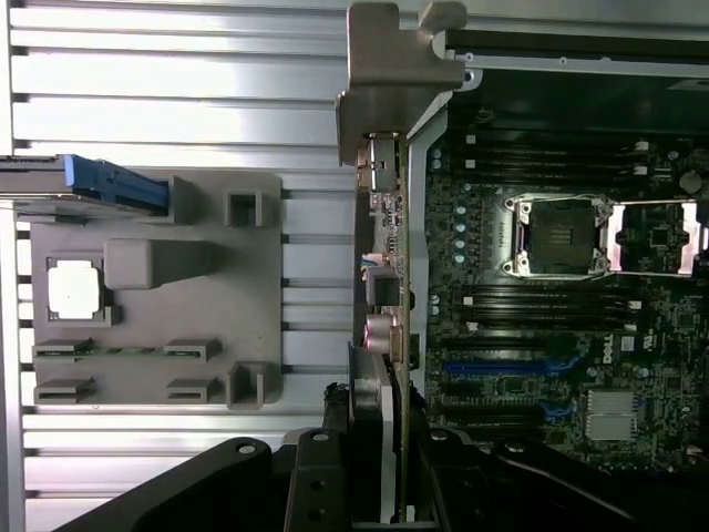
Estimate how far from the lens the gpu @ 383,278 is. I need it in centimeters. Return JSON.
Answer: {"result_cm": 13.6}
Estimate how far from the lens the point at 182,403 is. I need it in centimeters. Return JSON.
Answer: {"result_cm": 37.2}
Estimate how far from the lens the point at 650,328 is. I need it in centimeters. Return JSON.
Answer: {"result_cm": 38.9}
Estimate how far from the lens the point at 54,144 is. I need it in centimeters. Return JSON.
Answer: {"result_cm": 38.1}
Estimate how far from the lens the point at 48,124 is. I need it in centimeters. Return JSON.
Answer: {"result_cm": 38.0}
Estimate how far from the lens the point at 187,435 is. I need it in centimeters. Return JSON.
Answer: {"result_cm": 39.8}
